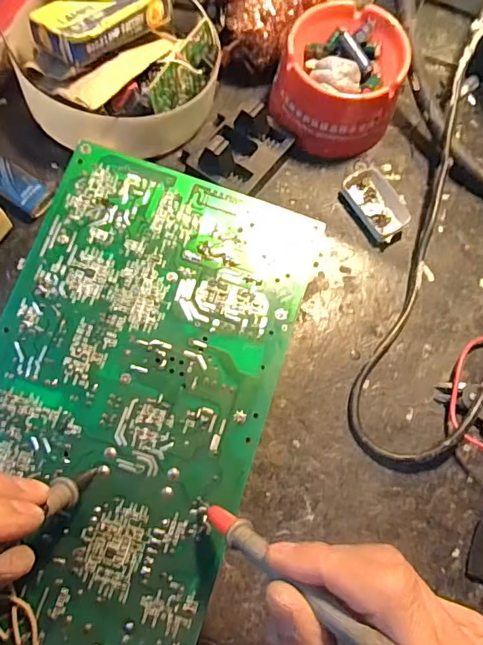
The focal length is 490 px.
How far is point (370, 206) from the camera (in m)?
0.33
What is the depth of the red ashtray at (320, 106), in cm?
33.3
